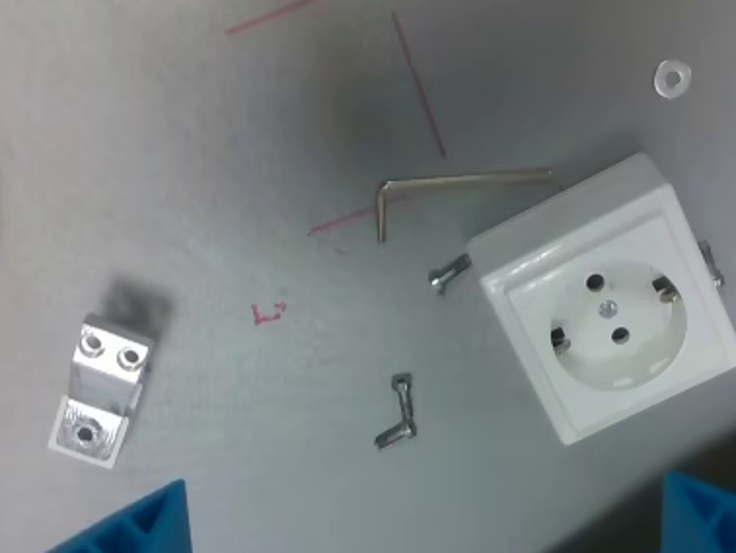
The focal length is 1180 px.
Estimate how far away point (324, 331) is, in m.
0.403
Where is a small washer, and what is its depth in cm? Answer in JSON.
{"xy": [672, 78], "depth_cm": 37.2}
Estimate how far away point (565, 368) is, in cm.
35.7
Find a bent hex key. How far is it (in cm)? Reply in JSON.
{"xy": [450, 180], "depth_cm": 38.2}
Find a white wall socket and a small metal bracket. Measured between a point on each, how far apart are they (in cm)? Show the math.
White wall socket: at (610, 298), depth ≈ 36.6 cm
Small metal bracket: at (102, 392), depth ≈ 38.2 cm
Gap in the image plane ≈ 16.4 cm
Depth gap = 38.2 − 36.6 = 1.6 cm
Total distance = √(gap in the image plane² + depth gap²) = √(16.4² + 1.6²) = 16.5 cm
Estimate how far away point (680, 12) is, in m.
0.364
